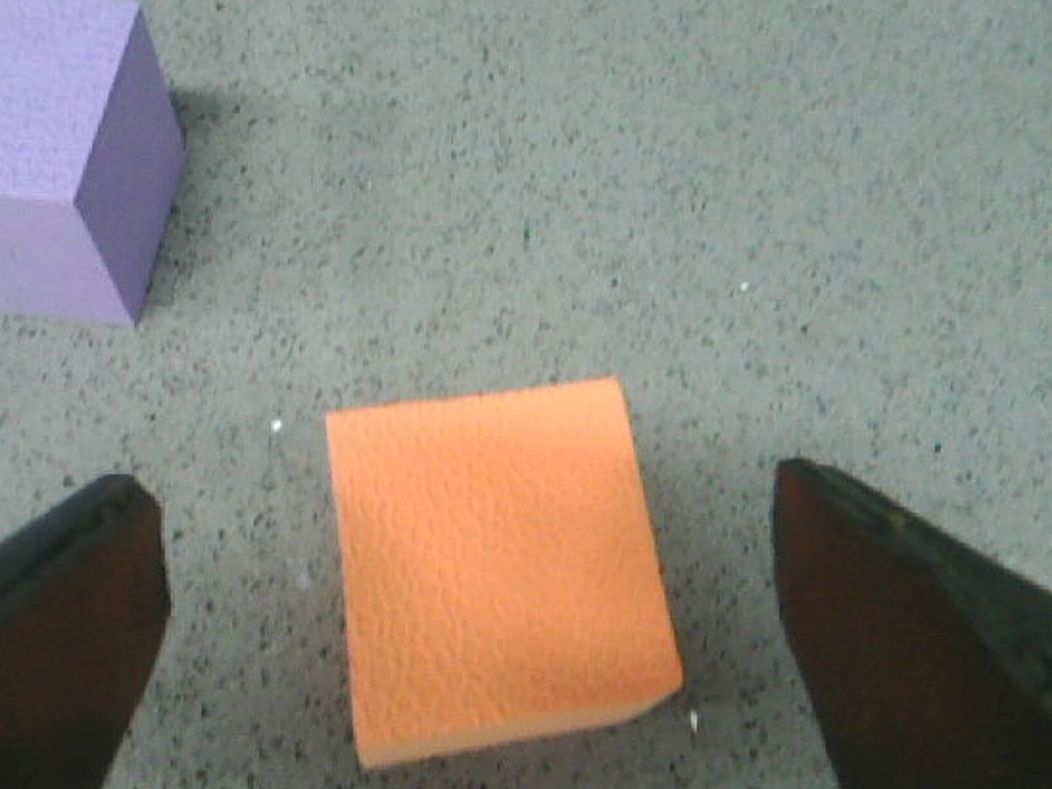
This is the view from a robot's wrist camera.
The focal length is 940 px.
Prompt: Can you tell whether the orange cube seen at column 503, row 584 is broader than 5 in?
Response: no

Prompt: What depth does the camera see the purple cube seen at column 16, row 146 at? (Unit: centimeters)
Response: The depth is 20.6 cm.

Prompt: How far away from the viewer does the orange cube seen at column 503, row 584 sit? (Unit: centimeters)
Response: The depth is 16.9 cm.

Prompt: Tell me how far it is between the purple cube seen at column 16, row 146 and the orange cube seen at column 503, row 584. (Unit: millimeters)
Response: Around 140 mm, point to point.

